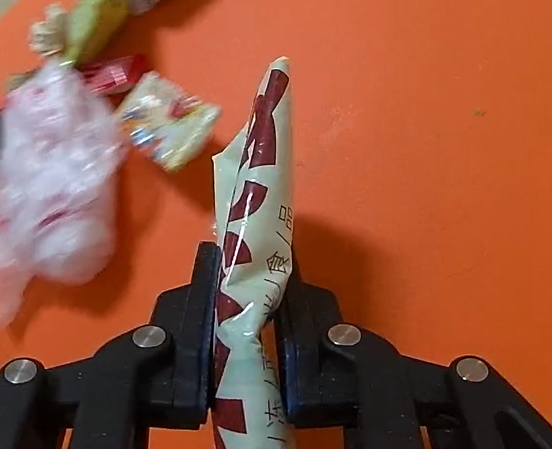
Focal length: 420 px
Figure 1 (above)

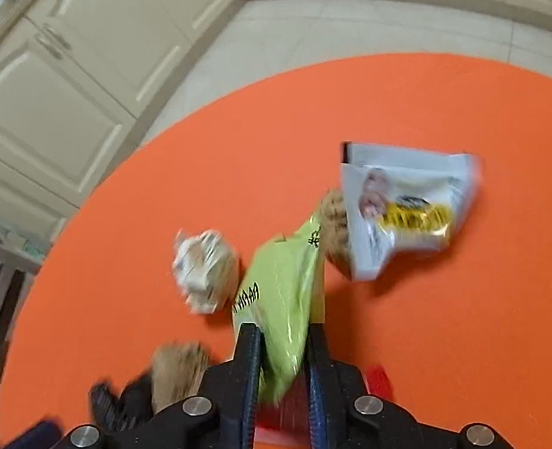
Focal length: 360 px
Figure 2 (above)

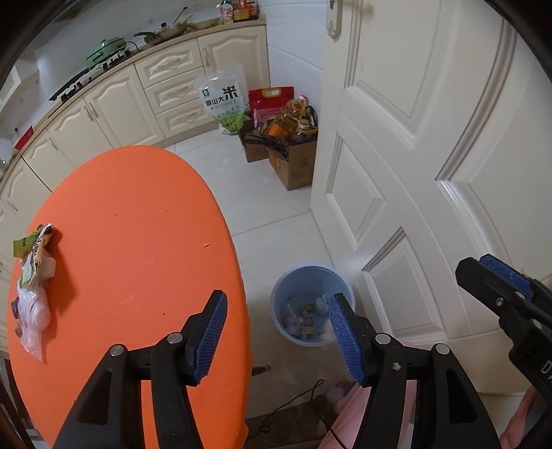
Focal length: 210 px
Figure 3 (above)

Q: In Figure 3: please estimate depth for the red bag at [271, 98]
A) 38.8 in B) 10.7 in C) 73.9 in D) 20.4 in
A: A
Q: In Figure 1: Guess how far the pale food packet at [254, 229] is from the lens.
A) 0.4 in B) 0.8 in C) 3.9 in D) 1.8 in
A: C
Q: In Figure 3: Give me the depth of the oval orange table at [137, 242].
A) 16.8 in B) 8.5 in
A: B
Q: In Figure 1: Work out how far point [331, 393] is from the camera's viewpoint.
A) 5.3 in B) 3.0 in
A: B
